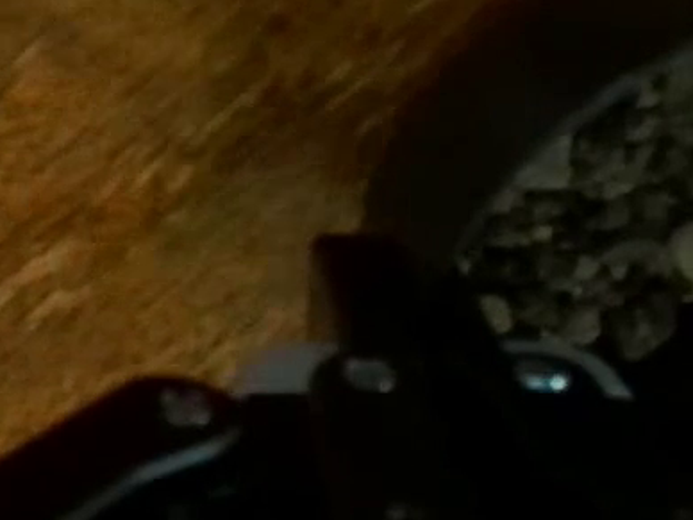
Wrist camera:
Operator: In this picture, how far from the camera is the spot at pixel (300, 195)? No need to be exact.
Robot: ~20 centimeters
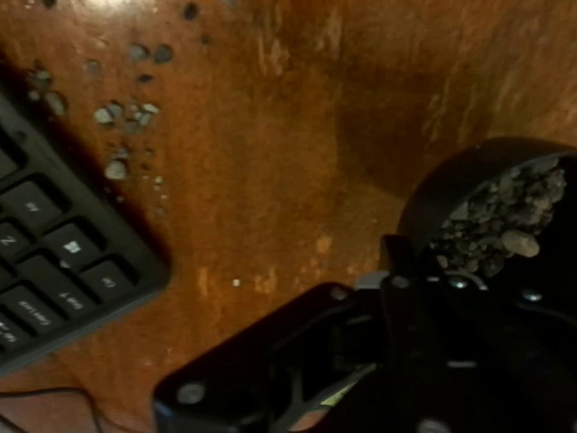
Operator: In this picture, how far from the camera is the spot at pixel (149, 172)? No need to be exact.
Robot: ~21 centimeters
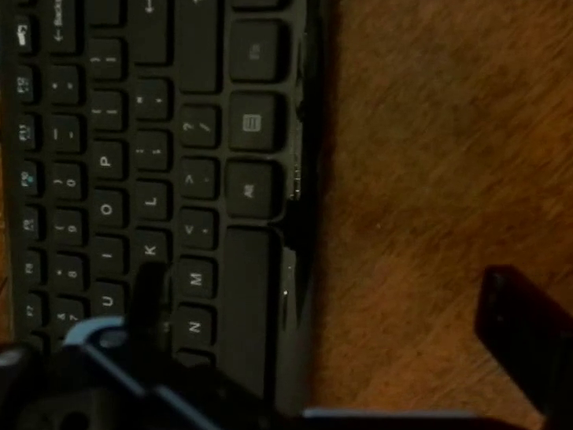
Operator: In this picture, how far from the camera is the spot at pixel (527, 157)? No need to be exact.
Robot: ~19 centimeters
